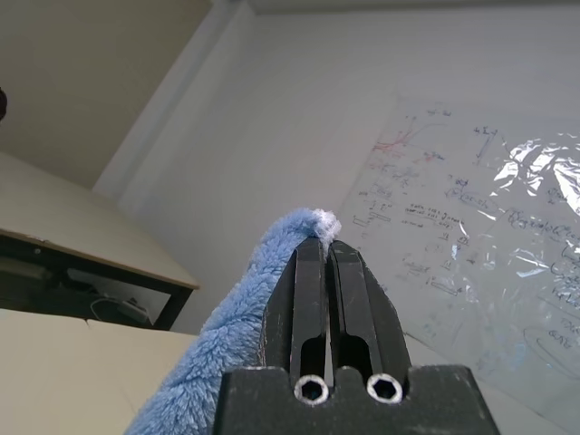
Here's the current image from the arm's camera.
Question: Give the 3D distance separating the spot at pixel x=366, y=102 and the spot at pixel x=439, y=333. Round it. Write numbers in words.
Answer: one hundred seventeen centimetres

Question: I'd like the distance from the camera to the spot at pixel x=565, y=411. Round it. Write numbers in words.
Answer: one hundred one centimetres

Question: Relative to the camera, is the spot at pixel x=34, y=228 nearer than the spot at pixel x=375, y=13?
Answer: yes

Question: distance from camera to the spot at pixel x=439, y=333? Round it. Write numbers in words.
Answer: one hundred twenty-six centimetres

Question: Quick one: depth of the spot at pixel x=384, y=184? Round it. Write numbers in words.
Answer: one hundred sixty-one centimetres

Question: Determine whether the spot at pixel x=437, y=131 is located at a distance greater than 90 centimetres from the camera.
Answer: yes

